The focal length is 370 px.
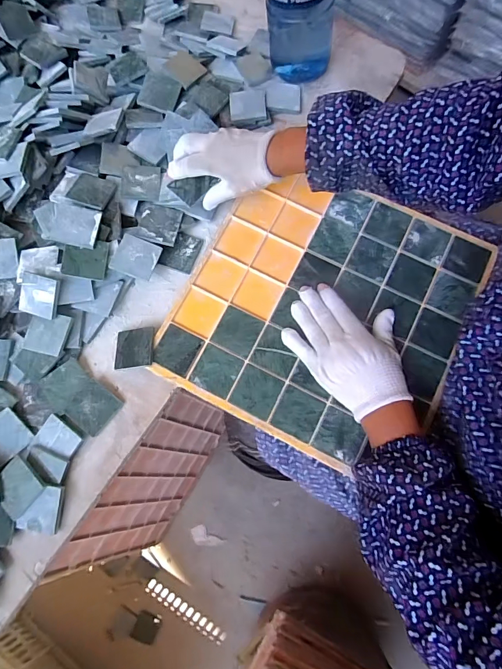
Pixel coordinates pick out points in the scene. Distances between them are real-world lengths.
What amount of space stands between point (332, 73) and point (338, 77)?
10 millimetres

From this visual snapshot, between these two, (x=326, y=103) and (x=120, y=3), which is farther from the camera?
(x=120, y=3)

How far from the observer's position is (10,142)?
1.484 feet

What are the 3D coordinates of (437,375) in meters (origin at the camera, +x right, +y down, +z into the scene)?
(0.214, 0.047, 0.429)

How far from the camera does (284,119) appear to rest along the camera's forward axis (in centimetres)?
51.2

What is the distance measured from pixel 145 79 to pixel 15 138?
186 mm

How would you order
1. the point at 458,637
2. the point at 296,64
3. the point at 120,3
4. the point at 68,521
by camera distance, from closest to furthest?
the point at 458,637 < the point at 68,521 < the point at 296,64 < the point at 120,3

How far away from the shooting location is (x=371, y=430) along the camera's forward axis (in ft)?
1.248

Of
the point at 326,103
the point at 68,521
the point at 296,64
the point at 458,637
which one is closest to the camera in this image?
the point at 458,637

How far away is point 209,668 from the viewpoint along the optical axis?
0.751m

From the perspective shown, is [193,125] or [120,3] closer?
[193,125]

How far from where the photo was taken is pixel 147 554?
0.840 metres

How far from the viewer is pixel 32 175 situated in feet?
1.500

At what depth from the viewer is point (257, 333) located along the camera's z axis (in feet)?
1.452

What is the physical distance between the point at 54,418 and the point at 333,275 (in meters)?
0.369

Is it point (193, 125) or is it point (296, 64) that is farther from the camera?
point (296, 64)

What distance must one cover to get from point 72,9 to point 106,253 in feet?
1.549

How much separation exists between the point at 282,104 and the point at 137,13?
0.323 meters

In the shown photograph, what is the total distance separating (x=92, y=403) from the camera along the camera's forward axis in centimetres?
43.4

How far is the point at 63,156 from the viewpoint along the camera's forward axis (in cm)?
47.4

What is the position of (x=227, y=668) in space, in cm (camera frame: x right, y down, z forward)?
(-4.6, 63.8, 74.0)

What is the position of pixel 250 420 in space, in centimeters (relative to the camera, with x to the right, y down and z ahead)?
(-0.1, 9.8, 43.1)

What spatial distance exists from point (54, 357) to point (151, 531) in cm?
50.5
